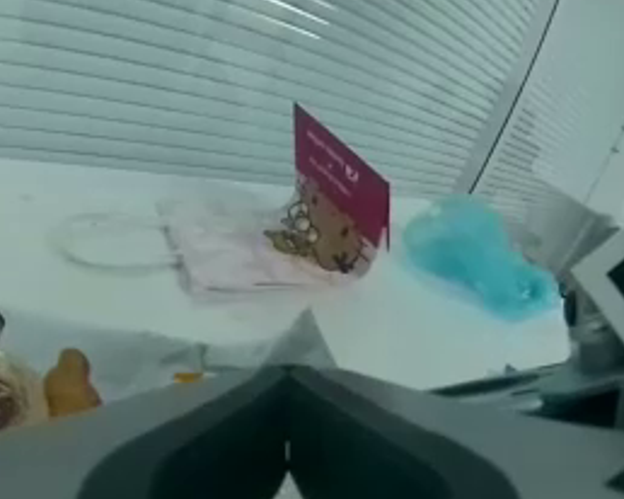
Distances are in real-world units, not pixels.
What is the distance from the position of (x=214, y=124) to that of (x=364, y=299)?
0.272 metres

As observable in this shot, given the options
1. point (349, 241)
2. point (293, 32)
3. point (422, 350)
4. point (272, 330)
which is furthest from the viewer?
point (293, 32)

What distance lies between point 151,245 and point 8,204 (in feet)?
0.413

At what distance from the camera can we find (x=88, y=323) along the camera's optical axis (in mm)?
193

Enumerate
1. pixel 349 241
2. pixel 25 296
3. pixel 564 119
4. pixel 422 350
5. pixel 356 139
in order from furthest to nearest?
pixel 564 119 → pixel 356 139 → pixel 349 241 → pixel 422 350 → pixel 25 296

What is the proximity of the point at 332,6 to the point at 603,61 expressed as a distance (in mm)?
1015

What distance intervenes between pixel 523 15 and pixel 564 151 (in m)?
0.578

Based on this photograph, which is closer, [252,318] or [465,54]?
[252,318]

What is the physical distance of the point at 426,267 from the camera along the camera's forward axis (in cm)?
42.2

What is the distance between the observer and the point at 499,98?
2.298ft

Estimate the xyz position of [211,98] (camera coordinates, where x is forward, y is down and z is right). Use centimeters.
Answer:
(39.4, -17.7, -11.8)

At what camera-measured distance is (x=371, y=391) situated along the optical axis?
95 millimetres

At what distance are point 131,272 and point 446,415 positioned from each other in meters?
0.229

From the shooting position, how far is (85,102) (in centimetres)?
32.2

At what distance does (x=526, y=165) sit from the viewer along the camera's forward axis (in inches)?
35.80

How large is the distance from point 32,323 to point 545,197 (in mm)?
1339

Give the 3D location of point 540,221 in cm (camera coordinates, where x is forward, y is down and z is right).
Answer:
(120.1, -7.9, 82.0)

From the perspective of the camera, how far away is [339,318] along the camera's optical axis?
29.1cm

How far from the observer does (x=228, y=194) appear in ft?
1.304

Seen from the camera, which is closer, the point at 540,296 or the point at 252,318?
the point at 252,318

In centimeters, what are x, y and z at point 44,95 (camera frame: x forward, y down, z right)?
(29.5, -15.0, -27.4)

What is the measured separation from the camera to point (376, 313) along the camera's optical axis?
1.038 feet

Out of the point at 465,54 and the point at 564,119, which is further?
the point at 564,119
